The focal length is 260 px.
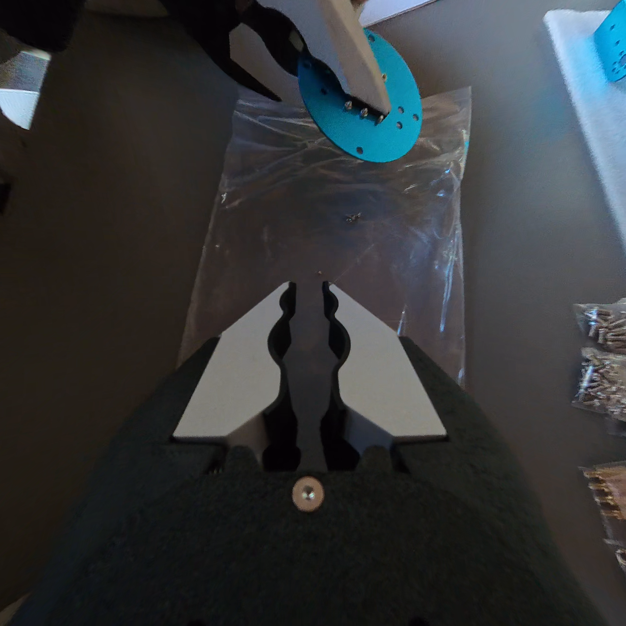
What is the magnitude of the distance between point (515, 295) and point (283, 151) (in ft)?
0.645

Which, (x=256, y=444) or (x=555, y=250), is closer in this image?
(x=256, y=444)

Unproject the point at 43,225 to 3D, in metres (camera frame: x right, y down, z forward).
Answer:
(-0.187, -0.060, 0.182)

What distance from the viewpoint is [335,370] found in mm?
82

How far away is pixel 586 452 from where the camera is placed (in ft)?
0.505

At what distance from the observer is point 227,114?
0.685ft

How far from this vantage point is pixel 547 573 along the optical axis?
0.043 m

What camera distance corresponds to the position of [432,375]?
0.261 feet

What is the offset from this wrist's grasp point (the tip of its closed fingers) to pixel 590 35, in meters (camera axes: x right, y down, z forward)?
(0.247, -0.231, 0.080)

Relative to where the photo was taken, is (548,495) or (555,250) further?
(555,250)

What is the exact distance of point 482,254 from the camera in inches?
7.24

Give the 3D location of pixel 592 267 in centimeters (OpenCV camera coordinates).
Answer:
(19.4, -3.2, 18.3)

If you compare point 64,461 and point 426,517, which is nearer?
point 426,517

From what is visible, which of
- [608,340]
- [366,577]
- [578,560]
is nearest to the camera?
[366,577]

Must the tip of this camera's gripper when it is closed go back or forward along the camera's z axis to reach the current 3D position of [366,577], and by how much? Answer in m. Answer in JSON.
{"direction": "back", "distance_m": 0.112}

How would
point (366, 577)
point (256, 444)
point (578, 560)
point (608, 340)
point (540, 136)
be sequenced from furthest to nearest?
1. point (540, 136)
2. point (608, 340)
3. point (578, 560)
4. point (256, 444)
5. point (366, 577)

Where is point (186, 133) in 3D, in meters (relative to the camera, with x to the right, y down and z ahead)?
(-0.098, -0.139, 0.204)

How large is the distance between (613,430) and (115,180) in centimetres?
36.6

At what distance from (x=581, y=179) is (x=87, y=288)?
364 mm

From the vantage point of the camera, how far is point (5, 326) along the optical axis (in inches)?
6.46

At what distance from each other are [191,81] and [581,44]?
0.338 metres

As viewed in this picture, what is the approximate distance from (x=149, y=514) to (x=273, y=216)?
6.92 inches

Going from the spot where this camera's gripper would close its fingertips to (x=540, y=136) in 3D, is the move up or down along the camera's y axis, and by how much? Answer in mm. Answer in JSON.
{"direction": "up", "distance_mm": 125}

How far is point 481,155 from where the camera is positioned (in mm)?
204

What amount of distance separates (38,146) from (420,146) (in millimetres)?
285

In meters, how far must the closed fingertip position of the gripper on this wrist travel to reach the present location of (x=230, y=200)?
0.097

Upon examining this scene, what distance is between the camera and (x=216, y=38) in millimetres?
156
